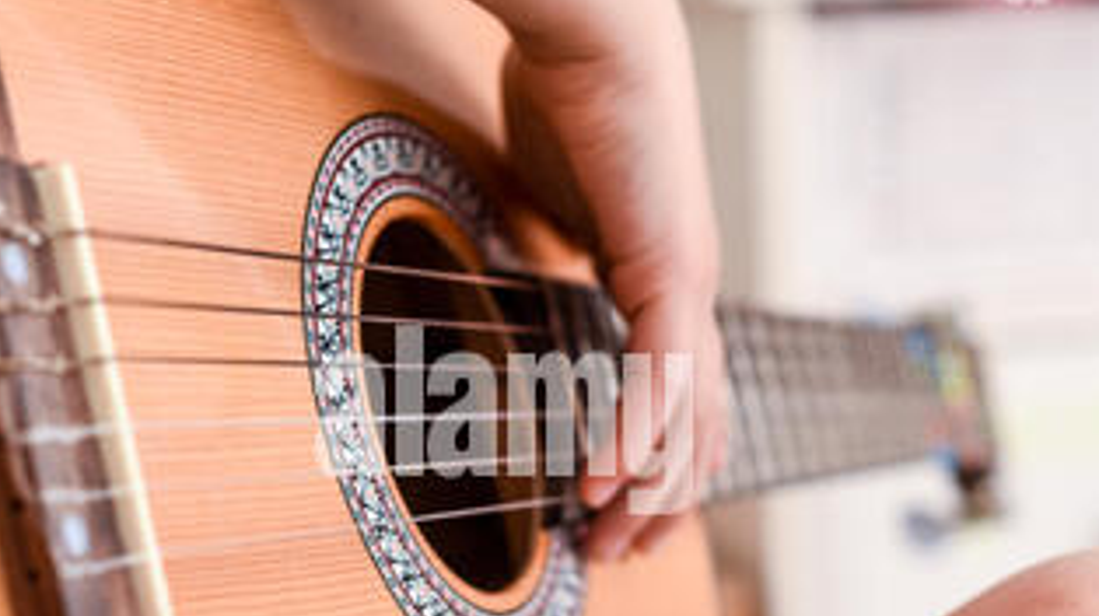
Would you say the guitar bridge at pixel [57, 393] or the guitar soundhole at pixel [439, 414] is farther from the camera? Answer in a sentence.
For the guitar bridge at pixel [57, 393] versus the guitar soundhole at pixel [439, 414], the deeper object is the guitar soundhole.
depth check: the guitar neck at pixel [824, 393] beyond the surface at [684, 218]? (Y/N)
Y
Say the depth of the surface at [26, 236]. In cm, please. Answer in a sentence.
The surface at [26, 236] lies at roughly 39.0 cm from the camera.
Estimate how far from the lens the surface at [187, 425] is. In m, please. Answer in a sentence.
The distance between the lens and the surface at [187, 425] is 0.417 m.
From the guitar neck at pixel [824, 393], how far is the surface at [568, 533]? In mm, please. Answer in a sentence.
The estimated distance from the surface at [568, 533] to the guitar neck at pixel [824, 393] is 147 mm.
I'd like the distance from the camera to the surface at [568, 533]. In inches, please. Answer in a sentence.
The camera is separated from the surface at [568, 533] by 21.3 in.
